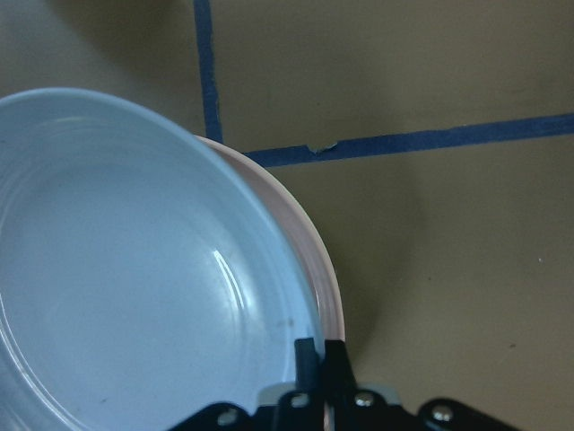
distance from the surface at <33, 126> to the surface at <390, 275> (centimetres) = 18.5
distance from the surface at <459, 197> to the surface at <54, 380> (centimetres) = 22.1
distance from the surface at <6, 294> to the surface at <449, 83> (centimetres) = 23.8
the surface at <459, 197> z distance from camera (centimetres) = 21.2
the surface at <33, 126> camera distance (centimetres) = 18.0
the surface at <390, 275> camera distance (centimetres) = 22.2
